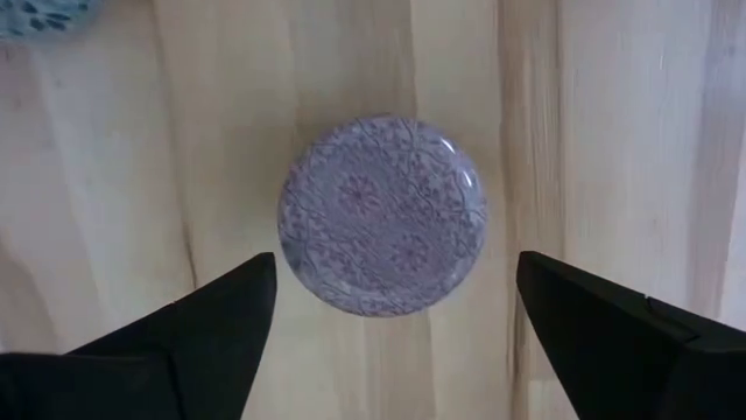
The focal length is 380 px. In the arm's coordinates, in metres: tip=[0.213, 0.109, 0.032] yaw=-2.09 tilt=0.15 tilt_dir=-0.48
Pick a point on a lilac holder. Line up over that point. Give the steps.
Lilac holder: pixel (381, 215)
Going straight down, the gripper lands at: (407, 270)
Offset right in the image ≈ -0.008 m
Offset up in the image ≈ 0.016 m
Image right, in the arm's axes = (cos(yaw), sin(yaw)) = (cos(-2.09), sin(-2.09)) = (-0.496, -0.868)
Image up, in the arm's axes = (-sin(yaw), cos(yaw)) = (0.868, -0.496)
Move = offset right · image right + offset up · image up = -0.008 · (-0.496, -0.868) + 0.016 · (0.868, -0.496) = (0.018, -0.001) m
Target = tip + move = (0.213, 0.109) + (0.018, -0.001) = (0.231, 0.108) m
Distance to move = √(0.018² + (-0.001)²) = 0.018 m
Lined up before the move (within 0.02 m)? 0.018 < 0.02, so yes
